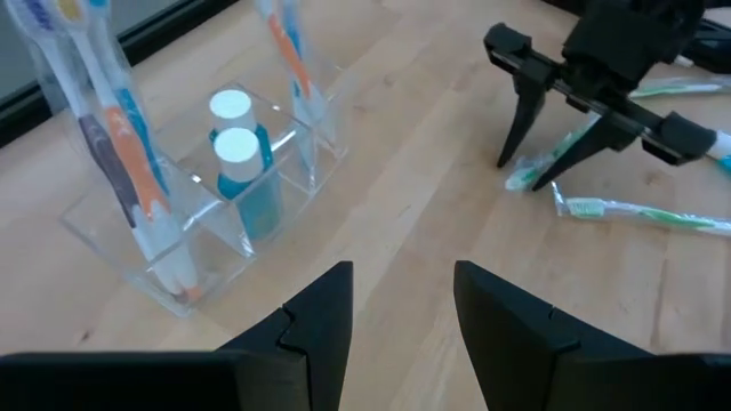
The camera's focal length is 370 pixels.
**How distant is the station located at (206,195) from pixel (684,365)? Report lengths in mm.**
Around 221 millimeters

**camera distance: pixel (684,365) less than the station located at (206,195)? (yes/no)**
Yes

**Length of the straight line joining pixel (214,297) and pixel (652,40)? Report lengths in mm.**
Around 340 millimeters

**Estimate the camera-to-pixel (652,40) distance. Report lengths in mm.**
Around 246 millimeters

